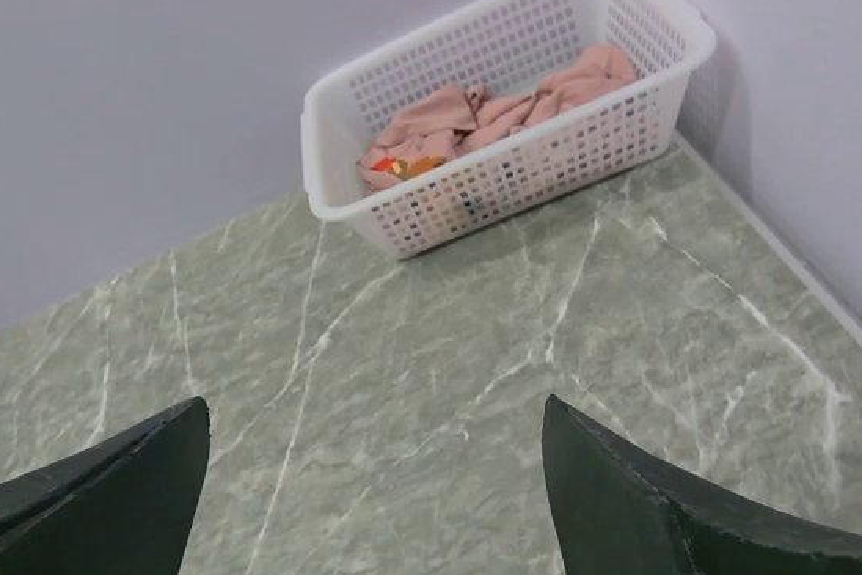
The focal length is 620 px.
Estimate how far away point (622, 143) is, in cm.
52.3
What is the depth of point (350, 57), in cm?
67.0
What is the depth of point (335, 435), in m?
0.511
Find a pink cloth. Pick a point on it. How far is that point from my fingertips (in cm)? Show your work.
Where the fingertips would meet: pixel (372, 416), depth ~ 14.9 cm
Pink cloth: pixel (456, 121), depth ~ 63.8 cm
Forward = object depth - fingertip depth = 63.8 - 14.9 = 48.9 cm
Right of the fingertips ~ 6.9 cm
Down from the fingertips ~ -24.4 cm
Total distance = sqrt(forward**2 + right**2 + down**2) = sqrt(48.9**2 + 6.9**2 + (-24.4)**2) = 55.1 cm
